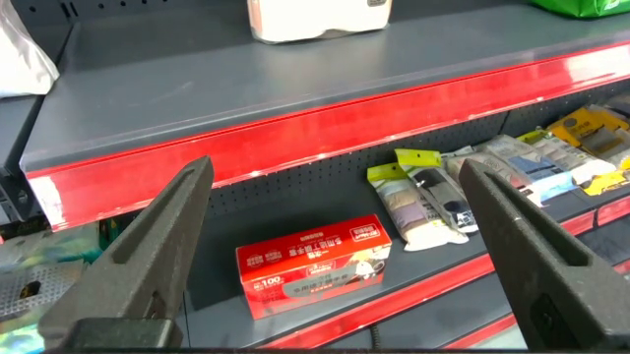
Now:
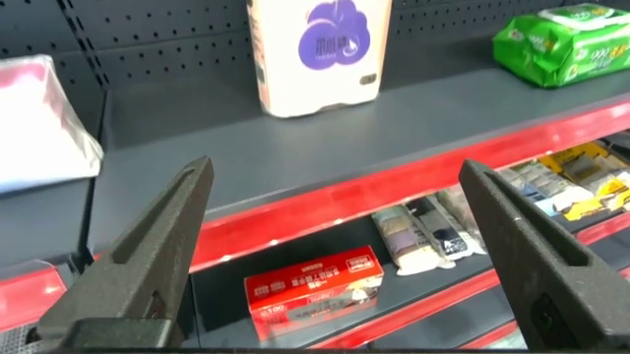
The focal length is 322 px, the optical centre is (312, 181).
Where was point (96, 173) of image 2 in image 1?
[46, 91]
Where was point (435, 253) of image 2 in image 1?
[446, 226]
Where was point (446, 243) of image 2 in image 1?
[458, 215]
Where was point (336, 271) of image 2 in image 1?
[338, 241]
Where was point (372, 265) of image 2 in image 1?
[379, 234]
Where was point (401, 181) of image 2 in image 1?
[420, 105]
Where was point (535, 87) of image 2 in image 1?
[568, 18]
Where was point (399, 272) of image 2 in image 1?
[407, 248]
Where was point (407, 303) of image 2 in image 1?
[415, 280]
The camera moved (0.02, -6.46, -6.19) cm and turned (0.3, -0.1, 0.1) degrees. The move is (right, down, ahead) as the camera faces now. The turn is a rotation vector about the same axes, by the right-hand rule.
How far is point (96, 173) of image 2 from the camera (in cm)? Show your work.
Match in image 1: (46, 91)
Lens distortion: small
Without the rotation = (46, 91) rotated by (-0.3, 0.1, -0.1) degrees = (47, 93)
Shift in y = 93 - 173 = -80 px
Pixels from centre = 93 - 181 = -88 px
Depth = (focal length * move down - pixels from centre * move ahead) / shift = (322 * (-6.46) - (-88) * (-6.19)) / (-80) = (-2080.12 - 544.72) / (-80) = -2624.84 / (-80) = 32.8 cm
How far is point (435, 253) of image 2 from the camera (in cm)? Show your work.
Match in image 1: (446, 226)
Lens distortion: small
Without the rotation = (446, 226) rotated by (-0.3, 0.1, -0.1) degrees = (447, 228)
Shift in y = 228 - 253 = -25 px
Pixels from centre = 228 - 181 = 47 px
Depth = (focal length * move down - pixels from centre * move ahead) / shift = (322 * (-6.46) - 47 * (-6.19)) / (-25) = (-2080.12 - (-290.93)) / (-25) = -1789.19 / (-25) = 71.6 cm
